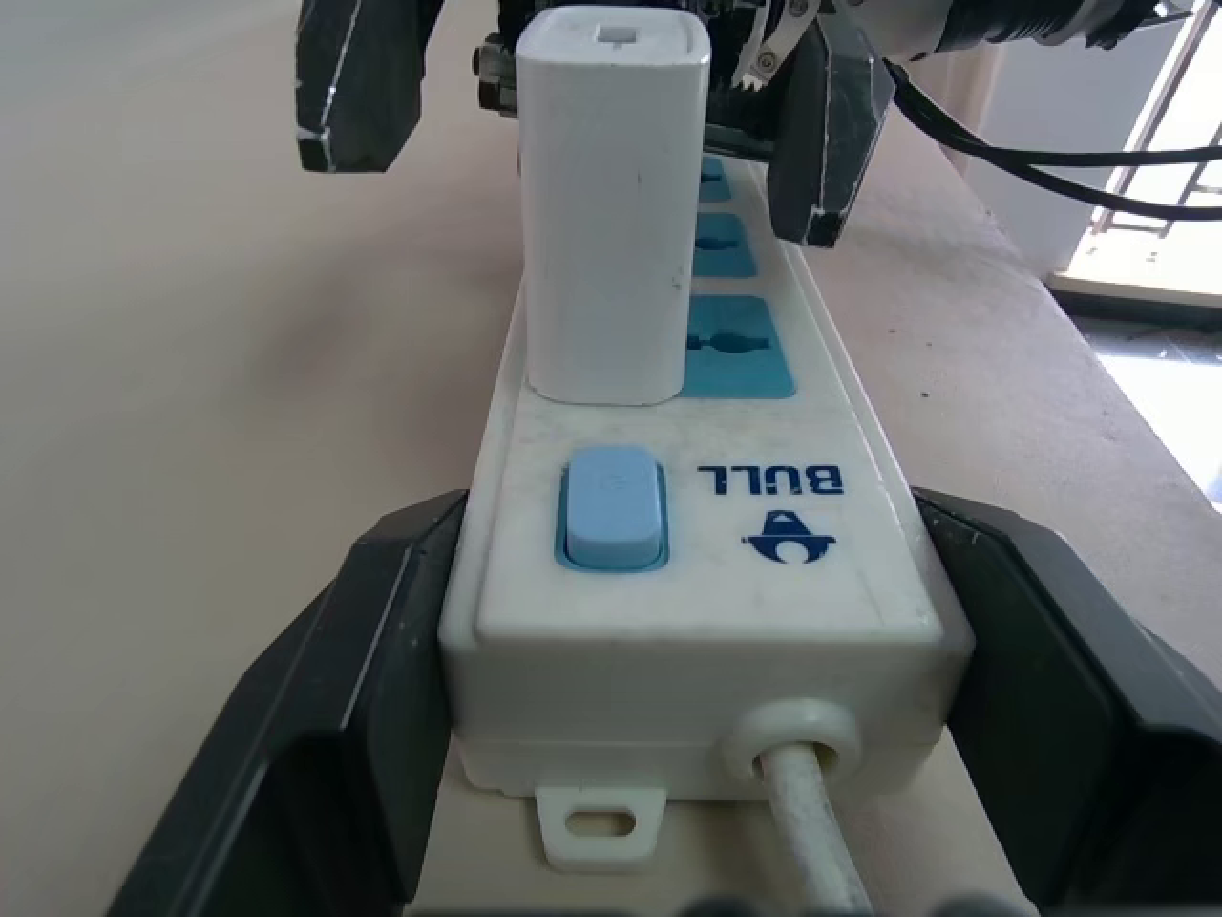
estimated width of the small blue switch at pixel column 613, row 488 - 0.5 inches
